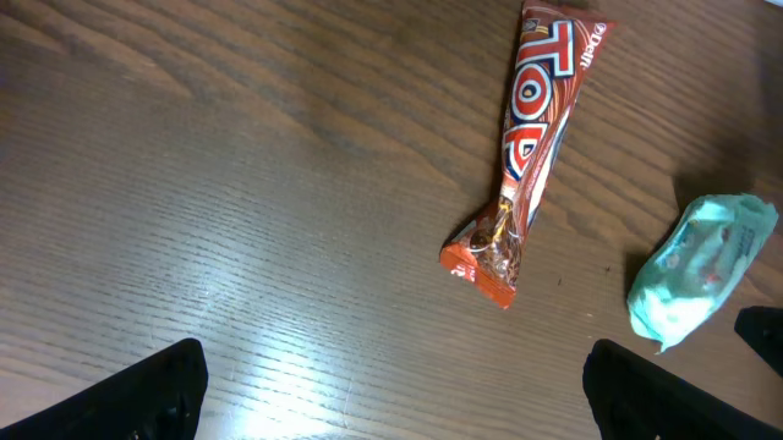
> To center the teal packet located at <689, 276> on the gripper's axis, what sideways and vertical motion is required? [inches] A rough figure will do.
Right: 8 in; down: 3 in.
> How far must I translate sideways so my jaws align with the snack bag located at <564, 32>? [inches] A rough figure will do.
Right: 4 in.
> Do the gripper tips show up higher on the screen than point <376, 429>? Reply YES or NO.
YES.
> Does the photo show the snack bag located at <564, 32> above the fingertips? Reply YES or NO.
YES.
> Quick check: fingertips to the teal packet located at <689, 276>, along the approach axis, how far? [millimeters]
143 mm.
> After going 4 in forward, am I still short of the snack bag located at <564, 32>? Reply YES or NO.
YES.
